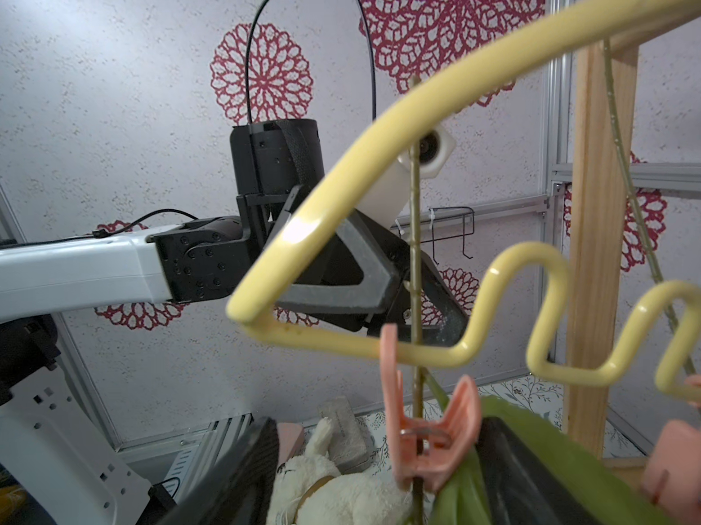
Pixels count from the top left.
Query: Determine whether the orange clothespin at x=451, y=434 is within 1 cm of the end-effector fingertips. Reply YES or NO.
Result: NO.
